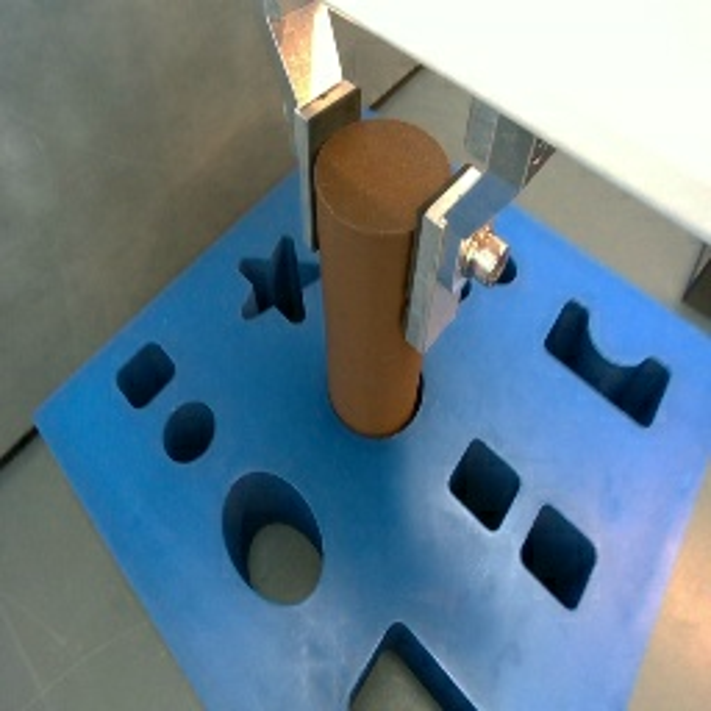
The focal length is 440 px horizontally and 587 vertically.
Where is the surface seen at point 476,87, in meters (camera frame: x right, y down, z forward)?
(0.024, -0.038, 0.080)

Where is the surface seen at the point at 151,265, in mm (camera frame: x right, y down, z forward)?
(-122, -44, 270)

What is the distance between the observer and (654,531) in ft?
0.542

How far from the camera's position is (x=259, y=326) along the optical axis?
0.210m

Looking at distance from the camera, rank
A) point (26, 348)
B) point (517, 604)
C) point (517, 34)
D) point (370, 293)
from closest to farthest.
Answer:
point (517, 34) → point (370, 293) → point (517, 604) → point (26, 348)

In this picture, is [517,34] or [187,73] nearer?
[517,34]

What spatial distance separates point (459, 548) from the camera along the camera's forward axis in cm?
16.4

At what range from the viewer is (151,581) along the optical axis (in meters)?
0.160

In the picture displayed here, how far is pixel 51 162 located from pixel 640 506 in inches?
12.27

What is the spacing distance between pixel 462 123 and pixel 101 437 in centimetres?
31.8

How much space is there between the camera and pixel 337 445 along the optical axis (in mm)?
183

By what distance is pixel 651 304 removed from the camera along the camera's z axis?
212mm

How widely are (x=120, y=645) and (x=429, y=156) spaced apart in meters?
0.204

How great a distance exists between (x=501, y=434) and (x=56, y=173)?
0.831 feet

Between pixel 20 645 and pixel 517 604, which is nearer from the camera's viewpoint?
pixel 517 604

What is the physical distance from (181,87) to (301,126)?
18.5cm

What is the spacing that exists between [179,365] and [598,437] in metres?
0.186

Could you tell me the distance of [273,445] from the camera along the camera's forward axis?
0.183 meters

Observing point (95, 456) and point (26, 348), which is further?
point (26, 348)

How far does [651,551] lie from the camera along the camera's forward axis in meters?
0.162

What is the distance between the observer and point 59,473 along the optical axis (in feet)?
0.765

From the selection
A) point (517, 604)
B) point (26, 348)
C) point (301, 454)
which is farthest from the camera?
point (26, 348)

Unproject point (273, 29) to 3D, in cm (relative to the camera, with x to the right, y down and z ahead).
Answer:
(-2.1, -7.0, 12.1)
